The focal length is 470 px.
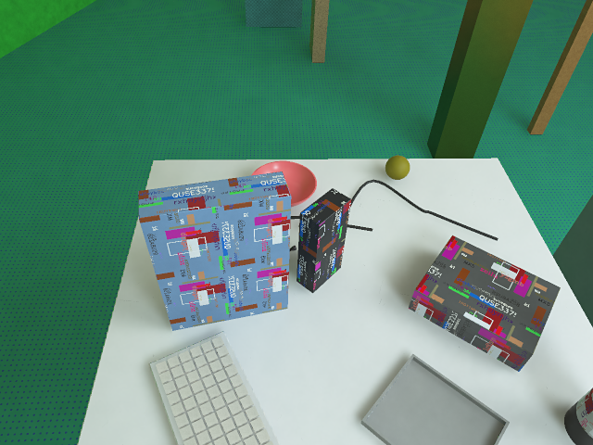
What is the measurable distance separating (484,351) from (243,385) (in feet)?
1.339

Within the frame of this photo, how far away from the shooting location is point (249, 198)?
63.5 centimetres

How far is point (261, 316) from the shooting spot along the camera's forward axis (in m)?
0.826

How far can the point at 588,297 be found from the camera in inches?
51.85

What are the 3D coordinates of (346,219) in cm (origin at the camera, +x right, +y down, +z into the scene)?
(8.7, -0.6, 80.7)

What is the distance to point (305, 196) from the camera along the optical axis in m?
1.032

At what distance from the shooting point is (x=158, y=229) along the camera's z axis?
62.5 centimetres

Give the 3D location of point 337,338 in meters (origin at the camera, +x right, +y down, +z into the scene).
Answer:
(0.071, 0.200, 0.800)

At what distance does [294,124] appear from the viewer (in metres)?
2.514

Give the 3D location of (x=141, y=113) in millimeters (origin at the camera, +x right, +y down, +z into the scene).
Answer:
(-851, -597, 2544)

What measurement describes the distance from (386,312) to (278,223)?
298 mm

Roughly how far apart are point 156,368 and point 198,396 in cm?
8.7

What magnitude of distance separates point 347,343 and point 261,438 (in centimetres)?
21.5

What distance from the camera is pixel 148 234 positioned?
62.6cm

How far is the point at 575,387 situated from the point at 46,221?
76.77 inches

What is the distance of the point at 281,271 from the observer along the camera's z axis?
756 mm

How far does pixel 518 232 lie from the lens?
992 millimetres

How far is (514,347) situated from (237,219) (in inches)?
19.01
